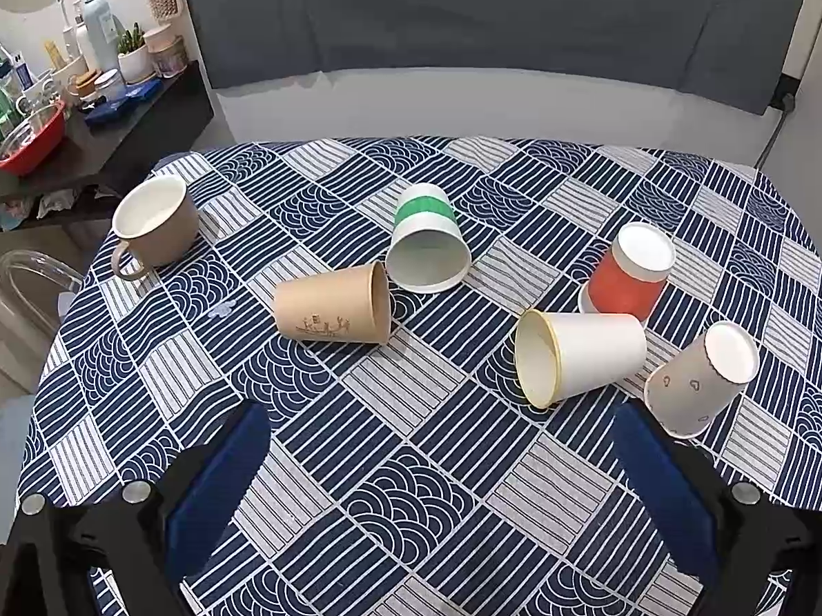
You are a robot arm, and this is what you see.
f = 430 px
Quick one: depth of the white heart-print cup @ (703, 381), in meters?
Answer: Roughly 0.253 m.
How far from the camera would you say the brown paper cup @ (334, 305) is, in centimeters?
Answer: The depth is 31.1 cm.
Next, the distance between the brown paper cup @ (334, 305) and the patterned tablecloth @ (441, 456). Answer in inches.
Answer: I get 5.4 in.
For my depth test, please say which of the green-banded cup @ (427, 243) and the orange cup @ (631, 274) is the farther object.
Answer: The green-banded cup sits farther back.
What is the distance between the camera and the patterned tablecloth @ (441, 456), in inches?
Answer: It's about 11.6 in away.
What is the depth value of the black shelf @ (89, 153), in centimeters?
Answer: Depth: 46.4 cm.
